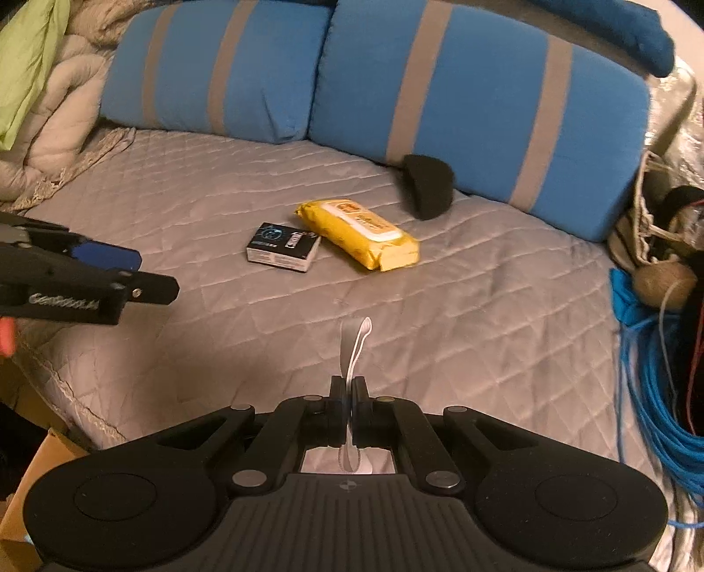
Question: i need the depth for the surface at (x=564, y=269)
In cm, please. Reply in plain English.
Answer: Roughly 40.4 cm from the viewpoint.

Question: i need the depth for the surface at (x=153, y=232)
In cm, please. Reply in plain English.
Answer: Roughly 39.2 cm from the viewpoint.

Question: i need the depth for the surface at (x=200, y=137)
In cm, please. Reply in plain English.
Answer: Roughly 60.4 cm from the viewpoint.

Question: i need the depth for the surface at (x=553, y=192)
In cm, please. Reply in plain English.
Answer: Roughly 43.6 cm from the viewpoint.

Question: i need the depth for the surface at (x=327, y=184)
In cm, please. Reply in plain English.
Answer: Roughly 50.0 cm from the viewpoint.

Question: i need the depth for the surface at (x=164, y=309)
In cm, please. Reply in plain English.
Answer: Roughly 31.4 cm from the viewpoint.

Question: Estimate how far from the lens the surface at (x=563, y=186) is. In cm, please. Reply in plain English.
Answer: Maybe 42.2 cm.

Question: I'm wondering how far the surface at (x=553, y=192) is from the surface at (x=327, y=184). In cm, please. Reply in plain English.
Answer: Estimated: 37.1 cm.

